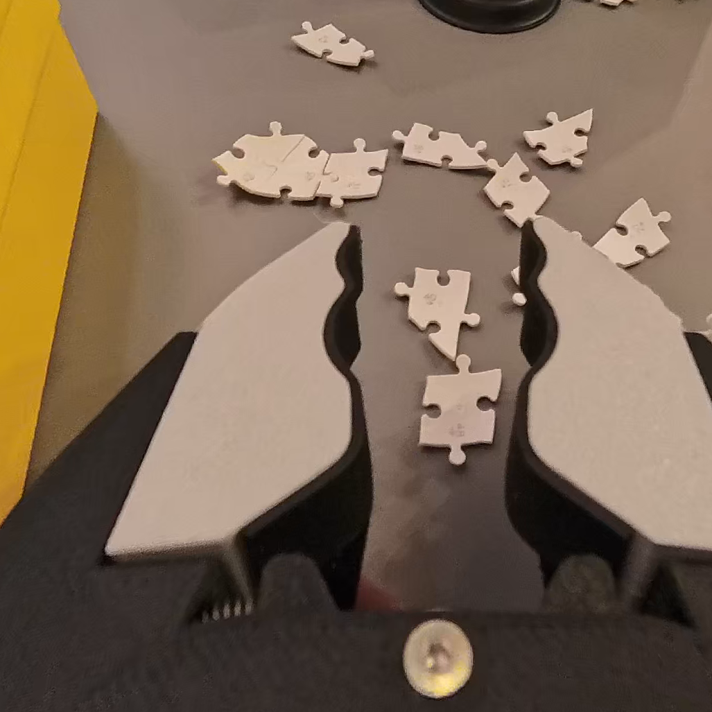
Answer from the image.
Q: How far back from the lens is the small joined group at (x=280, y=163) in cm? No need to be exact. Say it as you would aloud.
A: Twenty-five centimetres
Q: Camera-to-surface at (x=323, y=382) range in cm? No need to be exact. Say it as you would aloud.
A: Nine centimetres
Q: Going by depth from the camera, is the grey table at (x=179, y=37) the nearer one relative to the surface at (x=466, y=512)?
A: No
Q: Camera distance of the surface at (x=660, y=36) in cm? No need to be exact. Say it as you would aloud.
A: Twenty-eight centimetres
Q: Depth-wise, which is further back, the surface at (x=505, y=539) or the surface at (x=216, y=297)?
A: The surface at (x=216, y=297)
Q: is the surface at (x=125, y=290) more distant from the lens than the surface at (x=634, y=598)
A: Yes
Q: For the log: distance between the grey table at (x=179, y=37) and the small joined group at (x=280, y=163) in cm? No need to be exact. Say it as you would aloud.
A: Eleven centimetres
